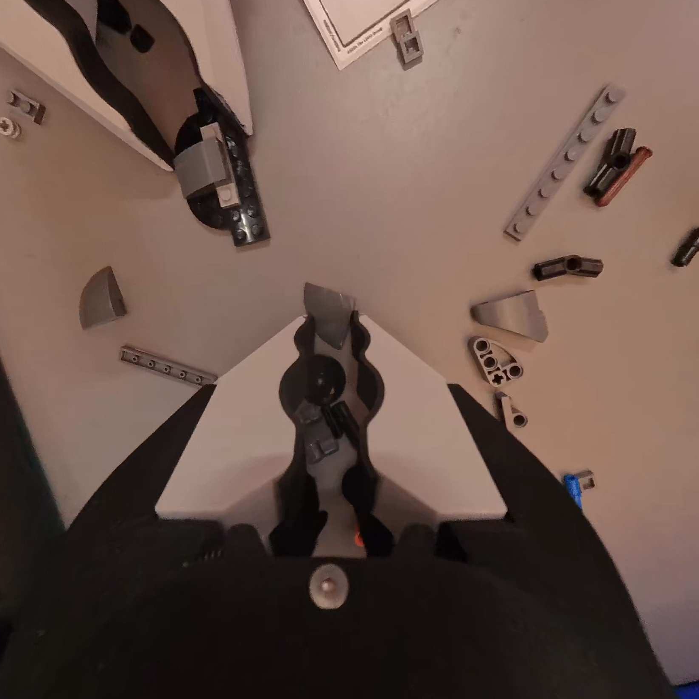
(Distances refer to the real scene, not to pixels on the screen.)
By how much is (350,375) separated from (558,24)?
16.2 cm

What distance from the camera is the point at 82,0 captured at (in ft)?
0.400

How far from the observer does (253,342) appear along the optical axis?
0.160m

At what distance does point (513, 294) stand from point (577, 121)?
0.233ft

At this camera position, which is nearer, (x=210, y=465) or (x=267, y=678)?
(x=267, y=678)

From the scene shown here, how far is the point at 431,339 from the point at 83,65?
16.1 cm

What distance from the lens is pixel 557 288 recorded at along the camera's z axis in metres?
0.152

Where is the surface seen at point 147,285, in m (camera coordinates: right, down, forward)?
(-0.096, -0.030, 0.157)

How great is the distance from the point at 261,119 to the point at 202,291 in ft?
0.258

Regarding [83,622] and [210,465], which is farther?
[210,465]

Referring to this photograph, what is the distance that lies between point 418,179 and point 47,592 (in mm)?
165

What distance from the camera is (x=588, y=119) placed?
0.455ft

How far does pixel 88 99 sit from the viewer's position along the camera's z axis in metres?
0.114

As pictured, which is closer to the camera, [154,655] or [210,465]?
[154,655]

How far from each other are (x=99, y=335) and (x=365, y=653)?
177mm

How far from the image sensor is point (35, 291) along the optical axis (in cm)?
15.8

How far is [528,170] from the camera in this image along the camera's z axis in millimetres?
145

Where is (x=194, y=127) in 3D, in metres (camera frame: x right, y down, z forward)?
(-0.066, -0.094, 0.142)

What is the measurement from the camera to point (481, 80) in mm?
141

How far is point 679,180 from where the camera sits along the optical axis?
144 mm

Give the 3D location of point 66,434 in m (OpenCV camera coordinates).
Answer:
(-0.146, 0.044, 0.169)
